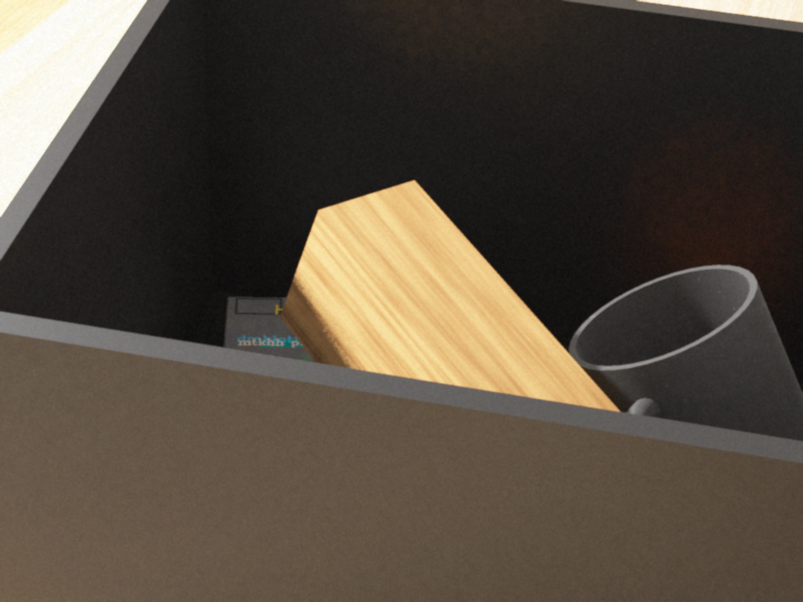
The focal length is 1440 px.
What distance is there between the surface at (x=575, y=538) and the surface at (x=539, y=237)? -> 30.5 centimetres
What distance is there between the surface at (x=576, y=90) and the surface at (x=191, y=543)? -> 31.5 centimetres
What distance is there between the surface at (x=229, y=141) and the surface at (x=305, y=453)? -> 31.9 centimetres
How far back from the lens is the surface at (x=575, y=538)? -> 50.3 centimetres
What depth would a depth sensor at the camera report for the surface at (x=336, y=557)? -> 53.2 centimetres
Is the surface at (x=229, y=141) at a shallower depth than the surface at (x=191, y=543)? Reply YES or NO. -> NO
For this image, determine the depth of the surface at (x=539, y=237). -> 78.4 centimetres
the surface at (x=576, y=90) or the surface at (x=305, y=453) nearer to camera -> The surface at (x=305, y=453)
